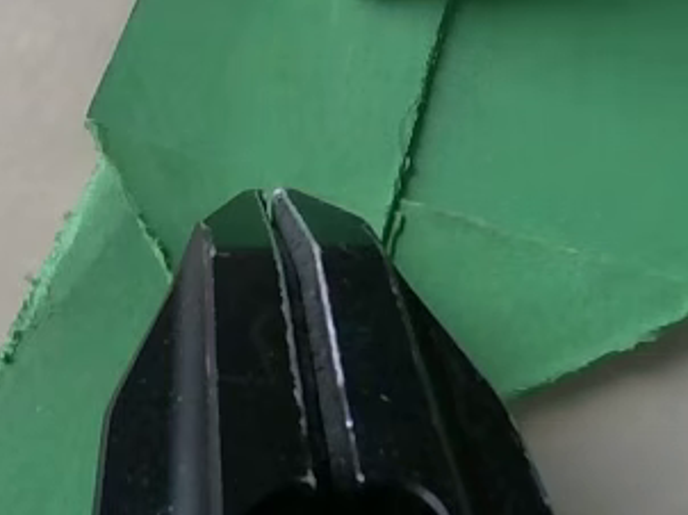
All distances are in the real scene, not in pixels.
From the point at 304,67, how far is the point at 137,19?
0.077 feet

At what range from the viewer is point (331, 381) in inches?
2.57

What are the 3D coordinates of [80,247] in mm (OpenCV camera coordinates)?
(-31, -1, 102)

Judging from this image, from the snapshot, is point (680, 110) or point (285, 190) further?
point (680, 110)

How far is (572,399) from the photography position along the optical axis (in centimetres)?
10.3

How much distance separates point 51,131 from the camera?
0.109 m

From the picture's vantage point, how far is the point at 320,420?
0.064m

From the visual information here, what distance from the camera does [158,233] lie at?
4.08 inches

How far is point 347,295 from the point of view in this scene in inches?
2.84

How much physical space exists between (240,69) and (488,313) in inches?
1.69

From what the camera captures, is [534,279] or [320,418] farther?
[534,279]

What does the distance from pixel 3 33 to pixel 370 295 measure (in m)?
0.071

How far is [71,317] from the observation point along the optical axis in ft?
0.324

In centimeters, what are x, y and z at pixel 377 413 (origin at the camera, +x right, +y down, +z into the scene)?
(0.2, 1.1, 6.4)

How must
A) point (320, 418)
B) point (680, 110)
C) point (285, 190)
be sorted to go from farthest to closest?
point (680, 110)
point (285, 190)
point (320, 418)

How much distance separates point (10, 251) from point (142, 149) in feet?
0.066

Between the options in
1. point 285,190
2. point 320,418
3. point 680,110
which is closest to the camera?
point 320,418

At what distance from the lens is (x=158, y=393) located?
0.213ft

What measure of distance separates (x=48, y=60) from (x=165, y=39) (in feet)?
0.051

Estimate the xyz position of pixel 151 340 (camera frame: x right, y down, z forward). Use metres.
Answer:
(-0.015, 0.007, 0.071)

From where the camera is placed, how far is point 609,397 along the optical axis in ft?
0.339

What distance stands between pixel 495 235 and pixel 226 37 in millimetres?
42

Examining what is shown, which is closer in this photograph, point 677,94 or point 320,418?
point 320,418
